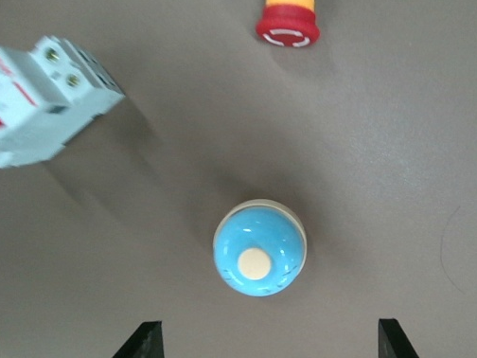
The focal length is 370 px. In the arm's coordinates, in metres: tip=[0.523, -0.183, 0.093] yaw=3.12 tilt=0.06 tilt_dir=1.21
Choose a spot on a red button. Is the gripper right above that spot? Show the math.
Red button: pixel (290, 7)
Spot straight below the gripper: (278, 272)
Offset right in the picture ≈ 0.009 m
Offset up in the picture ≈ 0.153 m
Picture right, in the arm's axes = (cos(yaw), sin(yaw)) = (cos(3.12), sin(3.12)) = (-1.000, 0.022)
Picture up, in the arm's axes = (-sin(yaw), cos(yaw)) = (-0.022, -1.000)
Move = offset right · picture right + offset up · picture up = 0.009 · (-1.000, 0.022) + 0.153 · (-0.022, -1.000) = (-0.012, -0.153) m
Goal = tip + move = (0.523, -0.183) + (-0.012, -0.153) = (0.511, -0.336) m
Length of the move = √((-0.012)² + (-0.153)²) = 0.153 m
Lined up (within 0.02 m)? 0.153 ≥ 0.02, so no
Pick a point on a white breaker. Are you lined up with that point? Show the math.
White breaker: pixel (43, 101)
Spot straight below the gripper: (278, 272)
Offset right in the picture ≈ -0.118 m
Offset up in the picture ≈ 0.101 m
Picture right, in the arm's axes = (cos(yaw), sin(yaw)) = (cos(3.12), sin(3.12)) = (-1.000, 0.022)
Picture up, in the arm's axes = (-sin(yaw), cos(yaw)) = (-0.022, -1.000)
Move = offset right · picture right + offset up · picture up = -0.118 · (-1.000, 0.022) + 0.101 · (-0.022, -1.000) = (0.116, -0.104) m
Goal = tip + move = (0.523, -0.183) + (0.116, -0.104) = (0.639, -0.287) m
Length of the move = √(0.116² + (-0.104)²) = 0.156 m
Lined up (within 0.02 m)? 0.156 ≥ 0.02, so no
